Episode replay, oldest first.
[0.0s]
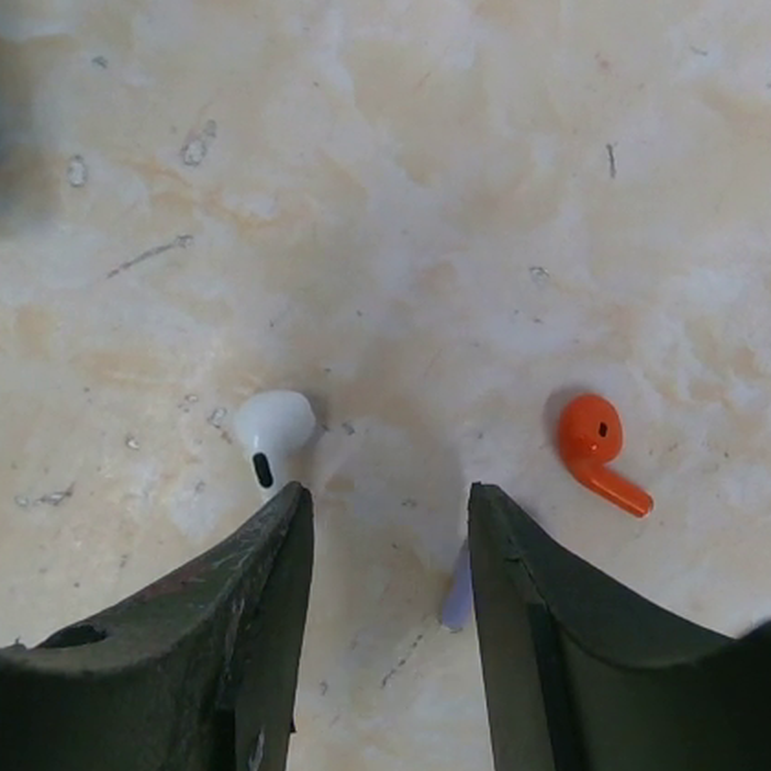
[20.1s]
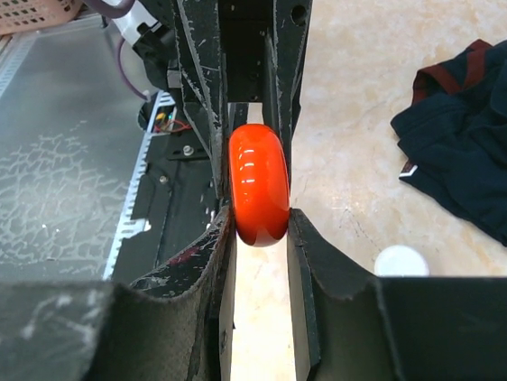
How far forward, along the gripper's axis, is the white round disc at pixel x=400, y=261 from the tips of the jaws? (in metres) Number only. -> 0.064
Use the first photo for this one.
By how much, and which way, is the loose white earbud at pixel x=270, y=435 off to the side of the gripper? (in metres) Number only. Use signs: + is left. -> +0.027
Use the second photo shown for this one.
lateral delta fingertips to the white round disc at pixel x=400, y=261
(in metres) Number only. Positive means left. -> -0.121
